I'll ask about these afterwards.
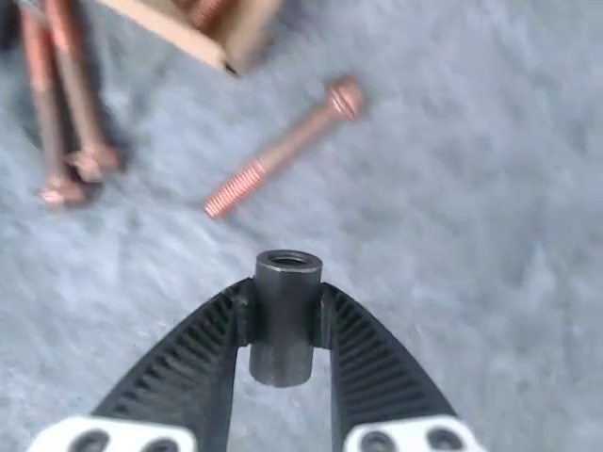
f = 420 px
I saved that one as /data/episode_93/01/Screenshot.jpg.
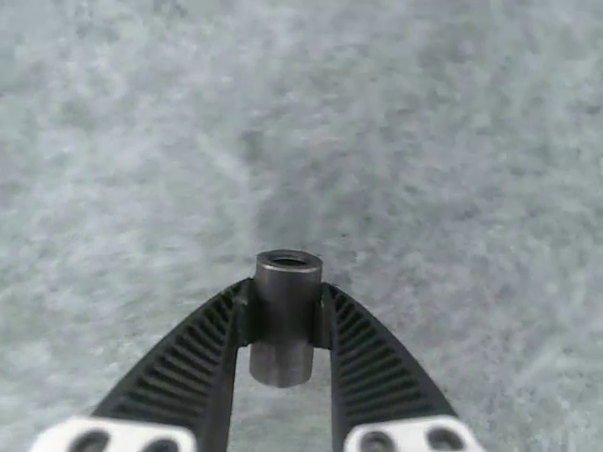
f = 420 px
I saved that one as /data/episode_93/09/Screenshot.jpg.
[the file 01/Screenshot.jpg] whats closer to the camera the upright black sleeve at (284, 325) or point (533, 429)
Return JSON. {"estimate": "upright black sleeve at (284, 325)"}
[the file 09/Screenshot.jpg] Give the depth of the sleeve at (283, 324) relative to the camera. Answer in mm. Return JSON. {"estimate_mm": 117}
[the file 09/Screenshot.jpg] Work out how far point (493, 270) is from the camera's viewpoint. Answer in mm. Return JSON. {"estimate_mm": 149}
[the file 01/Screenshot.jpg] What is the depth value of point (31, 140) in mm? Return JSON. {"estimate_mm": 169}
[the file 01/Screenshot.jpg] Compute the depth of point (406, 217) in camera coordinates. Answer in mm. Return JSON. {"estimate_mm": 174}
